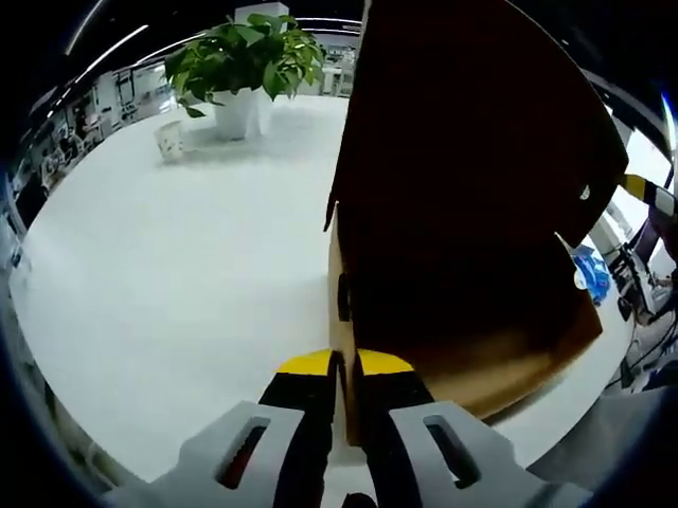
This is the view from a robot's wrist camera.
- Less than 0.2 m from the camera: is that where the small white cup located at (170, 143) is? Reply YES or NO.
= NO.
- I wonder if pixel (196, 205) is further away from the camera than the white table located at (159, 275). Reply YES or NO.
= YES.
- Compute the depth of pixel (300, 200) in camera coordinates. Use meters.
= 0.298
